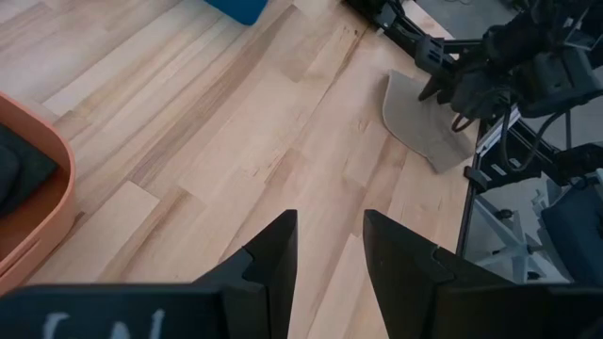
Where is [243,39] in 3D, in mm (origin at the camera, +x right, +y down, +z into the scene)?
(-95, -211, 479)

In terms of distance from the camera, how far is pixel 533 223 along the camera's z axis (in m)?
1.797

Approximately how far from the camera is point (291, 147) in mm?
448

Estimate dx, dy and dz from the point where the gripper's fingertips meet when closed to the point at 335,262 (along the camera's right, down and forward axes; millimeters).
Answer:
(33, 104, 307)

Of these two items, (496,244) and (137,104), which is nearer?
(137,104)

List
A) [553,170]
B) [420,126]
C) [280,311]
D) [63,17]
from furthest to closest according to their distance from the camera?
1. [553,170]
2. [420,126]
3. [63,17]
4. [280,311]

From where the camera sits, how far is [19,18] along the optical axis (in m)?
0.349

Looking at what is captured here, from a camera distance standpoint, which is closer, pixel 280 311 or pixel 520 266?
pixel 280 311

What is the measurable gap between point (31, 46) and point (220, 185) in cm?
26.4

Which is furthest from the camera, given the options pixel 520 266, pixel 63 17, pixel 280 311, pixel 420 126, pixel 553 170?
pixel 520 266

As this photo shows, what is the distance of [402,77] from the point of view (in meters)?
0.611

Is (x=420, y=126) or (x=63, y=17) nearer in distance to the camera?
(x=63, y=17)

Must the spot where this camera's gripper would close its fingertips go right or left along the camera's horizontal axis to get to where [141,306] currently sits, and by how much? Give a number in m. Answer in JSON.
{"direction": "left", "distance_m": 0.029}

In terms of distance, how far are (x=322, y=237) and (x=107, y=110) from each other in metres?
0.310

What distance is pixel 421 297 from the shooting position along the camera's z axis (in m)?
0.065

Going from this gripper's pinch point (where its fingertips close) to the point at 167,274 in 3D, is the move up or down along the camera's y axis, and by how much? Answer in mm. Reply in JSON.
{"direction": "down", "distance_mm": 90}

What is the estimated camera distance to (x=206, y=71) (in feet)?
1.412

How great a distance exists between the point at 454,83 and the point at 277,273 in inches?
19.82

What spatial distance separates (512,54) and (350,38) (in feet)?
0.949

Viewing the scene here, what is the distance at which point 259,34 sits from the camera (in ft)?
1.629

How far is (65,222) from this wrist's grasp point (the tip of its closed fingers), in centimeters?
25.8

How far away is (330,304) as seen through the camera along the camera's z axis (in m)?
0.391

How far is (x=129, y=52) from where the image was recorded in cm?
39.1

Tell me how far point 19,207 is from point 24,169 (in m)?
0.051

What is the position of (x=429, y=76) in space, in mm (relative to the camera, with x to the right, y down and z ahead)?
(275, -211, 666)

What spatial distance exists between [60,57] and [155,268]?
0.271m

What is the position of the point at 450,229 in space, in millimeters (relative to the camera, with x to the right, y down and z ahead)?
(258, 100, 534)
